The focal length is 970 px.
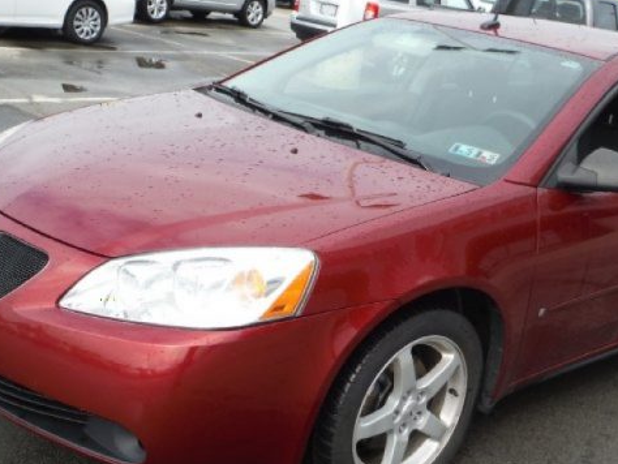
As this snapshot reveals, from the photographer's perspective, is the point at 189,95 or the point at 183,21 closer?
the point at 189,95

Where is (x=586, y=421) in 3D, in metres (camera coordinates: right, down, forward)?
(1.16, 0.80, 4.00)

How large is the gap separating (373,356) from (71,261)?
910mm

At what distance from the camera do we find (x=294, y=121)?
3.74 meters

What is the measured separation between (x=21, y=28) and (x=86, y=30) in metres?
1.04

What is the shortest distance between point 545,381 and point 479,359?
887 mm

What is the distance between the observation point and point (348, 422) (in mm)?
2874

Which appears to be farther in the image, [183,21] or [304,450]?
[183,21]

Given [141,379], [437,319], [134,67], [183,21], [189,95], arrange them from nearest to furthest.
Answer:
[141,379] → [437,319] → [189,95] → [134,67] → [183,21]

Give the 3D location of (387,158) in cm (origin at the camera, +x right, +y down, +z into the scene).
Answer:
(28, -26, 343)

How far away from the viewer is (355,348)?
283 centimetres

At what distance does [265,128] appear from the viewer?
12.0ft

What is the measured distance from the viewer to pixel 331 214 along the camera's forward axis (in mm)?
2889

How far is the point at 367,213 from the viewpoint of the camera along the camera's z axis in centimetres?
293

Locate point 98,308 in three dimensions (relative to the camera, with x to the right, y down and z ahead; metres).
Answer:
(-0.57, 0.21, 2.65)

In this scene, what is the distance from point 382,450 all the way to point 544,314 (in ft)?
2.56

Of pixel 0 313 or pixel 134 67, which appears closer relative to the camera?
pixel 0 313

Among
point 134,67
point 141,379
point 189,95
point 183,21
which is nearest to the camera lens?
point 141,379

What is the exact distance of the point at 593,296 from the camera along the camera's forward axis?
364 cm

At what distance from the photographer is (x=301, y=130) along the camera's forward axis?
12.0ft

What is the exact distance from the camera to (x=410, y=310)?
2997mm

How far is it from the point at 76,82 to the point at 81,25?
11.3ft

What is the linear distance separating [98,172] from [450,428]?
1.45 metres
